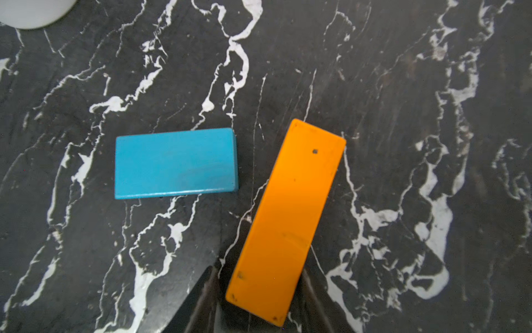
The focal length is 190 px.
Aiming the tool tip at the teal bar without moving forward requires 4.0 cm left and 5.0 cm up.
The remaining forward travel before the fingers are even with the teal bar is 1.8 cm.
